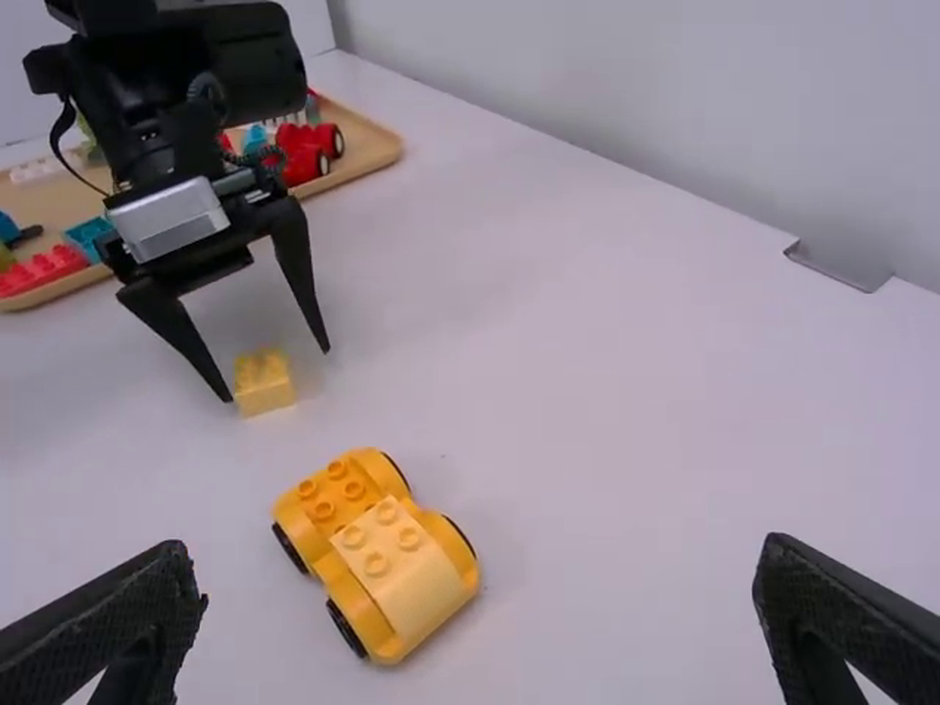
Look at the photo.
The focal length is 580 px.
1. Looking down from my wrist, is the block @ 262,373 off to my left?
yes
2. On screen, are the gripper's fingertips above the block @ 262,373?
no
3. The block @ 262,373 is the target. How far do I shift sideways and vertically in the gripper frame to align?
left: 12.3 centimetres, then down: 8.0 centimetres
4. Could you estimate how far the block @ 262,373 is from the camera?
33.2 centimetres
